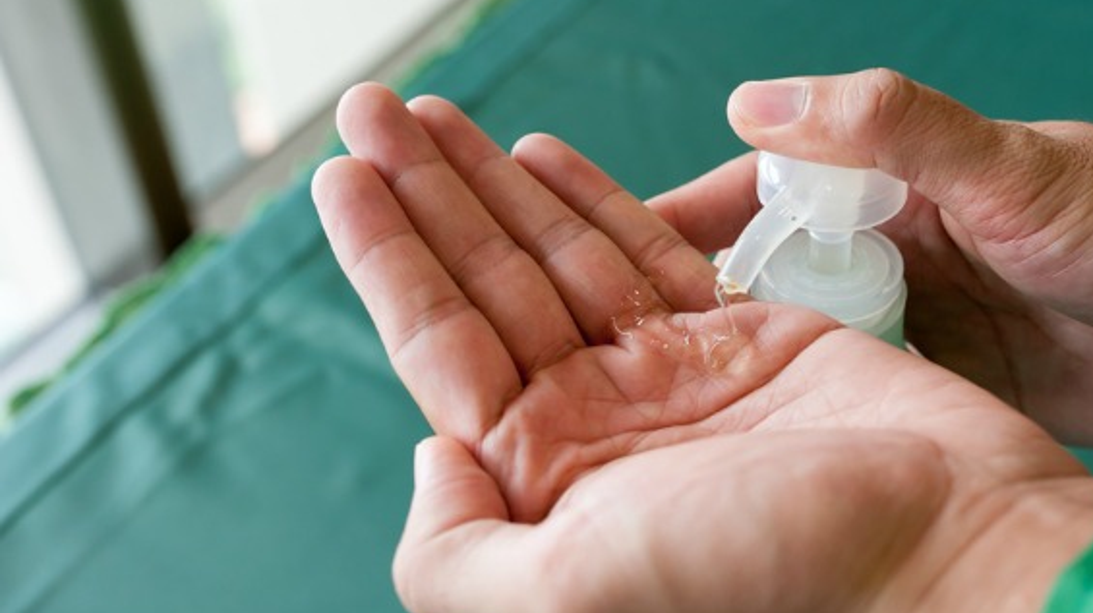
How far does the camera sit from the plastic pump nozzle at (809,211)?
39.5 cm.

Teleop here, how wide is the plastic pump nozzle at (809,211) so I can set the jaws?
2.9 cm.

